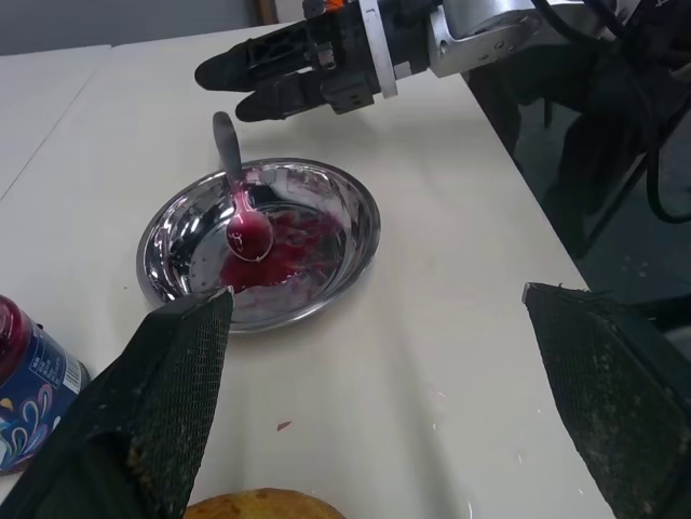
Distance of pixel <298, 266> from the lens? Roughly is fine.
approx. 25 cm
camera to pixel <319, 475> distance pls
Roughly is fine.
approx. 18 cm
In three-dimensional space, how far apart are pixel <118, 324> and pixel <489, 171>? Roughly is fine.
approx. 26 cm
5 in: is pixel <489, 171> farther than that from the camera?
yes
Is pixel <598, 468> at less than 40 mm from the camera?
no
